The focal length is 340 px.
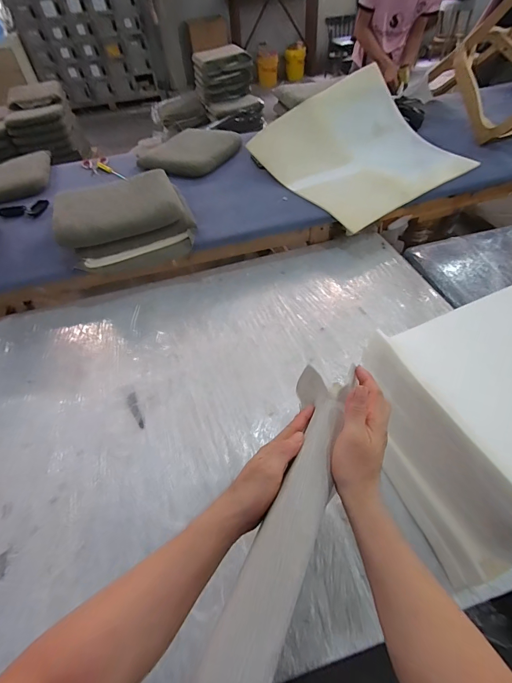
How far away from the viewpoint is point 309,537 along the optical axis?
14.60 inches

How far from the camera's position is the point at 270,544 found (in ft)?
1.197

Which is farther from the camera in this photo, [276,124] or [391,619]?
[276,124]

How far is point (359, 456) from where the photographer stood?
15.61 inches

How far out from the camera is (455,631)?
29.7 centimetres

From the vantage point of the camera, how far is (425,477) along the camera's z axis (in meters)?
0.670

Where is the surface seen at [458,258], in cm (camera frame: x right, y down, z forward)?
(75.5, -30.8, 128.4)

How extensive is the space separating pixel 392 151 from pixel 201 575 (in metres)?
1.718

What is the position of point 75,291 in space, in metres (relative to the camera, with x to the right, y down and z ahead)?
(-0.698, -0.193, 1.332)

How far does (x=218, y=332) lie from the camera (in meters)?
1.158

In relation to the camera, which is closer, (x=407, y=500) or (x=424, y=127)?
(x=407, y=500)

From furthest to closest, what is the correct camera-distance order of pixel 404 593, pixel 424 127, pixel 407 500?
pixel 424 127
pixel 407 500
pixel 404 593

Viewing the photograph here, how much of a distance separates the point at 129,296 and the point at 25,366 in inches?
16.55

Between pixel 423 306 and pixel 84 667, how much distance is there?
114.7cm

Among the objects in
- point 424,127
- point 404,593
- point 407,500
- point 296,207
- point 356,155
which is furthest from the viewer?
point 424,127

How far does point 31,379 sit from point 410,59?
2.578m

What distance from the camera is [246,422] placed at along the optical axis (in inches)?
36.59

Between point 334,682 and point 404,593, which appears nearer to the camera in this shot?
point 404,593

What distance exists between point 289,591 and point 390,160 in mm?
1689

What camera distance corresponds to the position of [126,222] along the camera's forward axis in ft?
3.887

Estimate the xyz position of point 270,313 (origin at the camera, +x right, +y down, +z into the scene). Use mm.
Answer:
(51, -99, 1197)

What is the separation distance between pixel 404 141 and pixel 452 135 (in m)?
0.394

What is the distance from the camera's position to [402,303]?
1.154m
